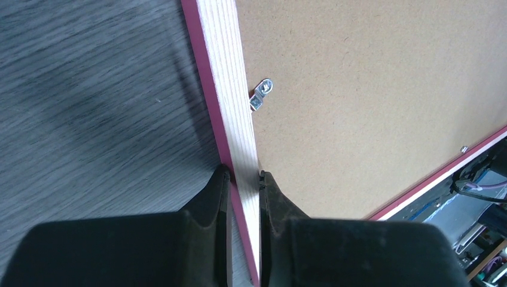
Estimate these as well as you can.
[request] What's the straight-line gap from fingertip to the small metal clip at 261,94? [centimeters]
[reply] I estimate 4.7cm.
